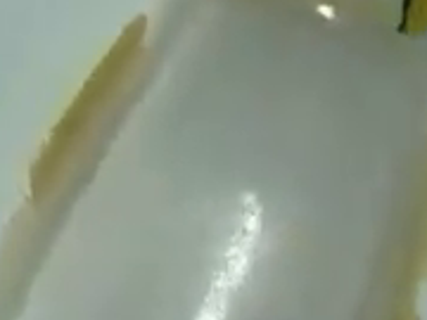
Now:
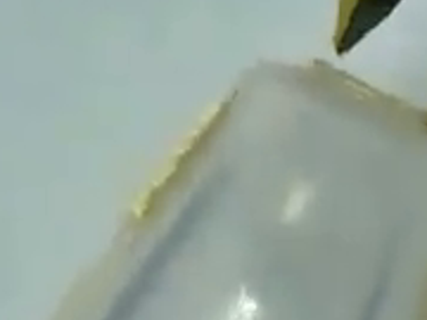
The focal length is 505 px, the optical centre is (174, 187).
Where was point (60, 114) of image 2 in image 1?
out of view
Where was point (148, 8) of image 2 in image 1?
out of view
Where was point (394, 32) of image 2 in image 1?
out of view
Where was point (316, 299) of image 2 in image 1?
out of view
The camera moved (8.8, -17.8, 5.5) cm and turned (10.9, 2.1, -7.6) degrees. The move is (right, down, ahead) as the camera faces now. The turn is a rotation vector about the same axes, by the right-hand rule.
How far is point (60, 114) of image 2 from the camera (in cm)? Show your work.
In image 1: out of view, so can't triangulate
Depth ≈ 28.7 cm
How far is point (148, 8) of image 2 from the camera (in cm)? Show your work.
In image 1: out of view, so can't triangulate
Depth ≈ 36.6 cm
